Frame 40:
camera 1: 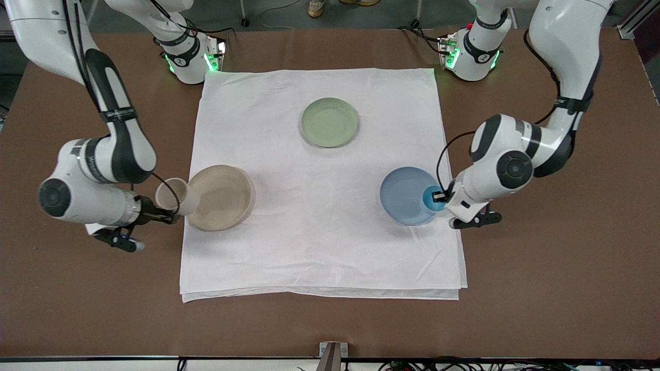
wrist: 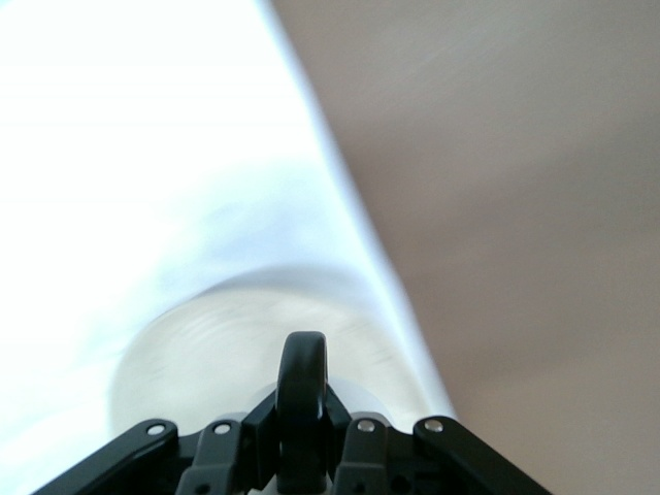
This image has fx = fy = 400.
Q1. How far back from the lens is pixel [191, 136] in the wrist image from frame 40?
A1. Pixel [191, 136] in the wrist image from frame 40 sits about 243 mm away.

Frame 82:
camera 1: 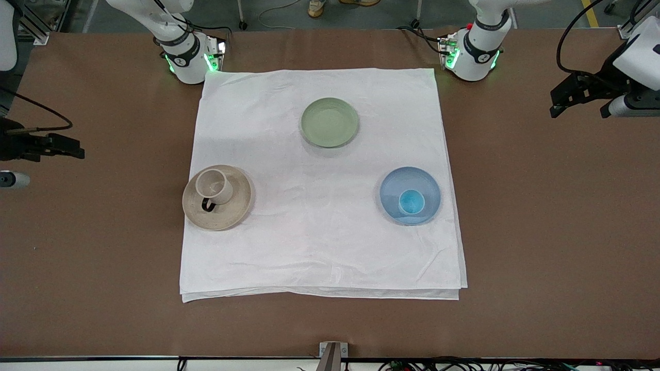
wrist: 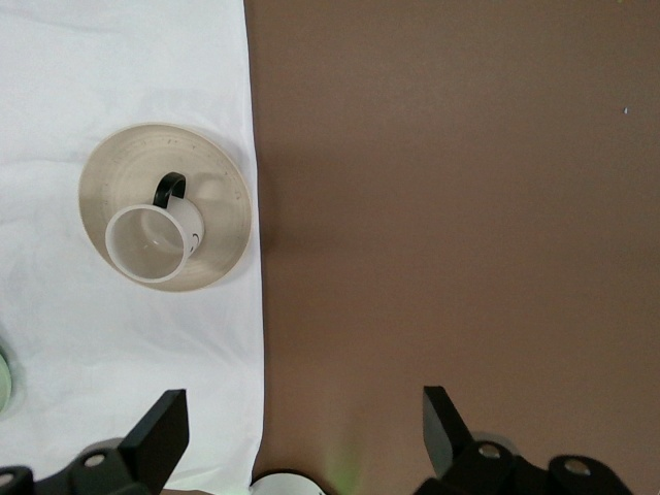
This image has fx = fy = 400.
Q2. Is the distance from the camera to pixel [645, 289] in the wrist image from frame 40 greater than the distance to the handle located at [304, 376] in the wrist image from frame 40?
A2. yes

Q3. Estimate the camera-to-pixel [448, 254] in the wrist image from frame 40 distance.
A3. 261 mm or so.

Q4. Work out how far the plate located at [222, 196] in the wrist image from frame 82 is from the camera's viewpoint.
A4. About 536 mm.

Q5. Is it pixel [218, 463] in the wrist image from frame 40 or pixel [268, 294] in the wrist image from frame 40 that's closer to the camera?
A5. It's pixel [218, 463] in the wrist image from frame 40.

